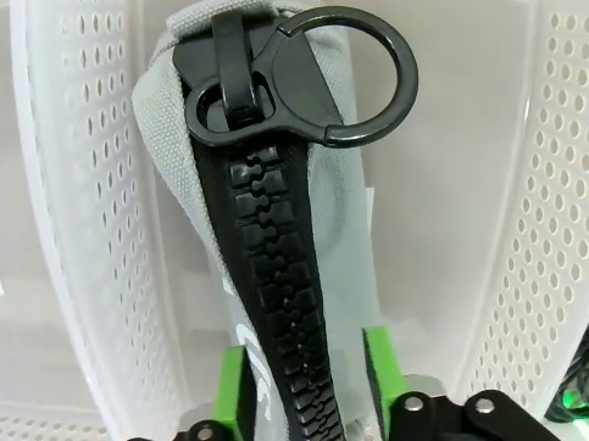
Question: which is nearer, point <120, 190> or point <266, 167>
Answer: point <266, 167>

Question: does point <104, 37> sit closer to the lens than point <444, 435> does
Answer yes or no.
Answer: no

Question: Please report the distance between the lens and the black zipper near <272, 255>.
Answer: about 11.2 centimeters

